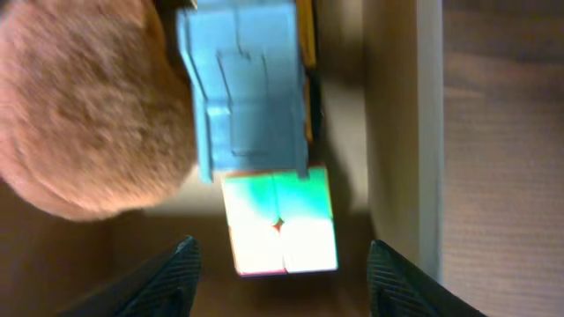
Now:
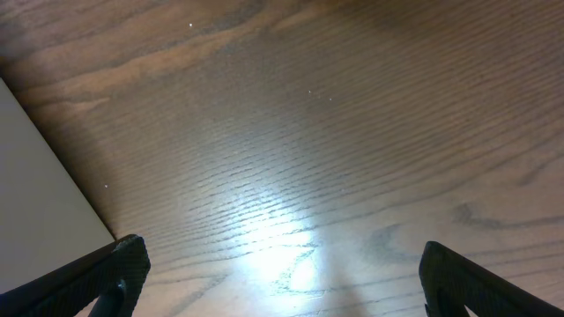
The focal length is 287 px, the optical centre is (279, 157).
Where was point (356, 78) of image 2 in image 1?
out of view
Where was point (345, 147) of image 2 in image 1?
out of view
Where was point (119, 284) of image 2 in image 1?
on the gripper
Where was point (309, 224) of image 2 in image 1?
out of view
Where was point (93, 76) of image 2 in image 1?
[482, 62]
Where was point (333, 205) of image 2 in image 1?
out of view
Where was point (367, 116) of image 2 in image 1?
out of view
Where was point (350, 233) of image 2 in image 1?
out of view
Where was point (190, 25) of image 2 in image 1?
out of view
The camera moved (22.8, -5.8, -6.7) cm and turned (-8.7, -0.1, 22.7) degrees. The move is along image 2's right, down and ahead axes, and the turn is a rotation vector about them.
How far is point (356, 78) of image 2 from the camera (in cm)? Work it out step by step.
In image 1: out of view, so can't triangulate
Depth ≈ 21.2 cm
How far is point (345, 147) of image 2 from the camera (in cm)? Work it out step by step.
In image 1: out of view, so can't triangulate
Depth ≈ 22.6 cm
